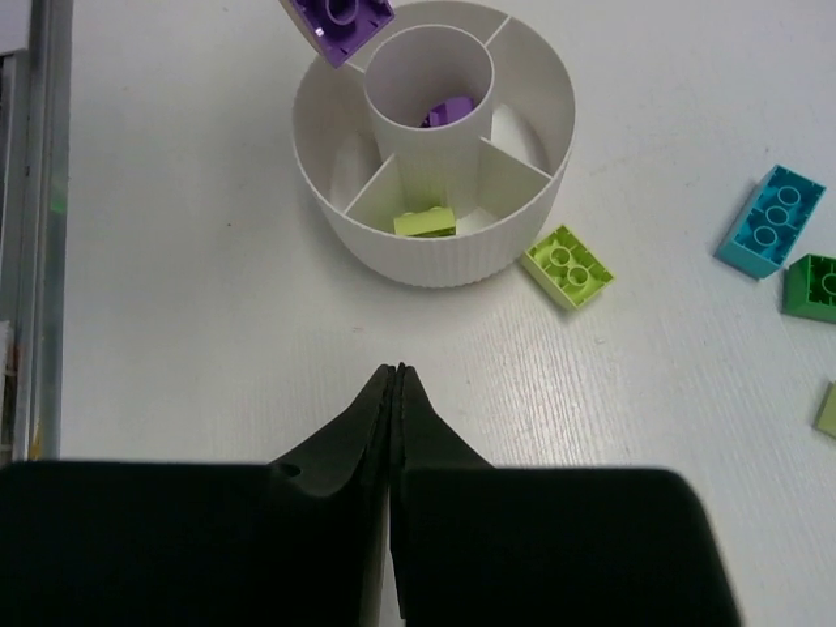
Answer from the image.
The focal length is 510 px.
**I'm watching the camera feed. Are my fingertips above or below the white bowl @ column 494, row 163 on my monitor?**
Below

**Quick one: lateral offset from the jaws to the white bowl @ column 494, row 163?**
Right: 4.5 cm

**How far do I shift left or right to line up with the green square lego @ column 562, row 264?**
Right: 9.3 cm

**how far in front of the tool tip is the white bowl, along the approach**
Around 15.0 cm

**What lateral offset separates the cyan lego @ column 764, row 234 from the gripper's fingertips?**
Right: 21.7 cm

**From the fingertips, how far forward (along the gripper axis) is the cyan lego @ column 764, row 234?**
Around 15.7 cm

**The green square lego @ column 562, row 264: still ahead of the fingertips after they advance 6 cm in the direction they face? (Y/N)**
Y

